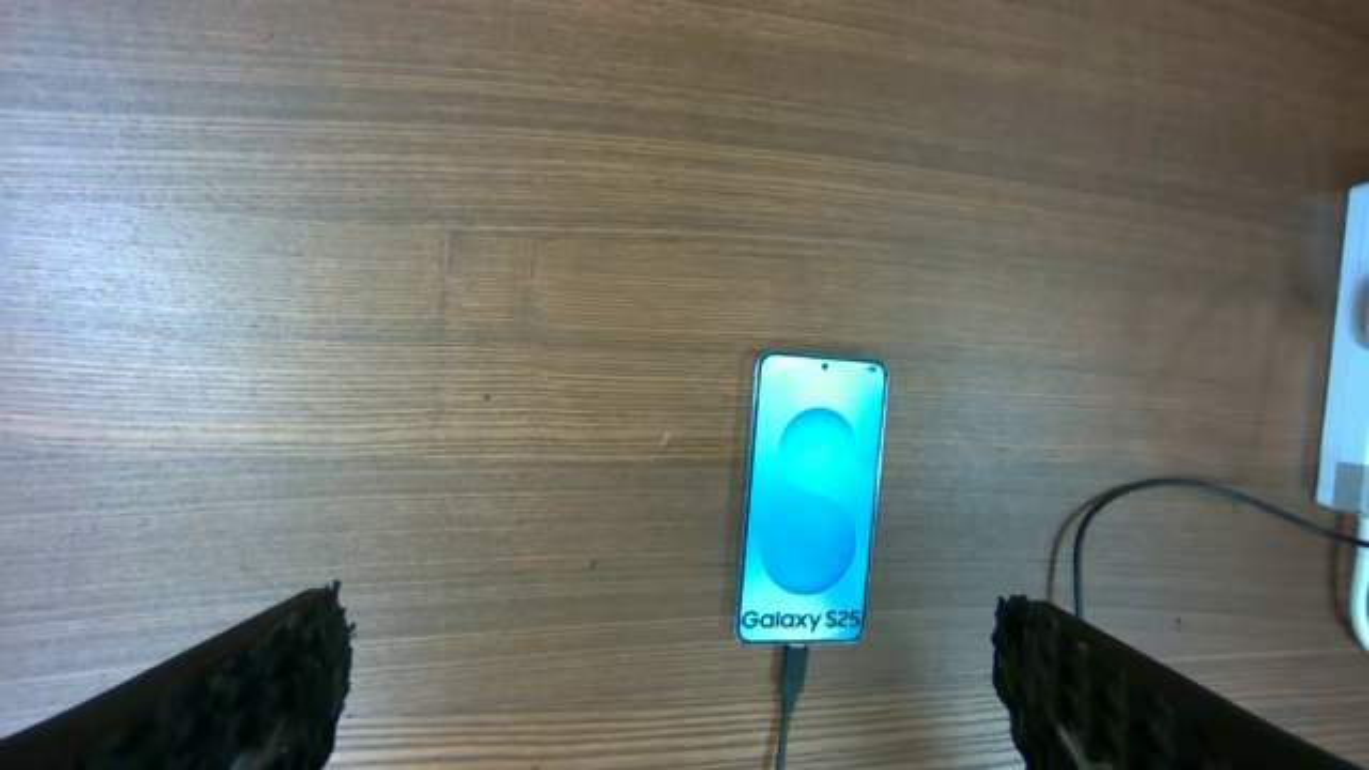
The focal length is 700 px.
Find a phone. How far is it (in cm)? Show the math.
Location: (820, 396)
Edges: (801, 642), (823, 357)
Size in the image = sqrt((823 - 801)^2 + (642 - 357)^2) = 286 px
True size ≈ 14.5 cm
Distance from the camera = focal length * true size / size in the image = 700 * 14.5 / 286 = 35.5 cm
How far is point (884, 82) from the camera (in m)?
0.355
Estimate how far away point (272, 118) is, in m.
0.292
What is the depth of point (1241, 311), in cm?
41.7
